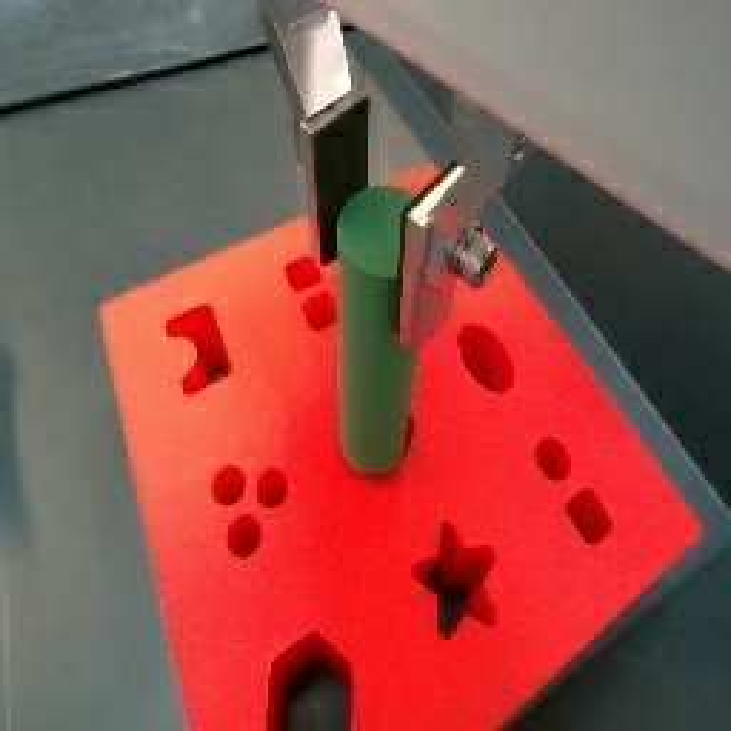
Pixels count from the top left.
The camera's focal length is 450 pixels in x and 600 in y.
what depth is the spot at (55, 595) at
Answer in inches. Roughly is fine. ~9 inches
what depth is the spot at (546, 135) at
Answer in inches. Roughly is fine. ~3 inches
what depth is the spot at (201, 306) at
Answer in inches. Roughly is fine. ~10 inches
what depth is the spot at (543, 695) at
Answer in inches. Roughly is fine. ~9 inches
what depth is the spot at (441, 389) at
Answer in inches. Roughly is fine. ~9 inches
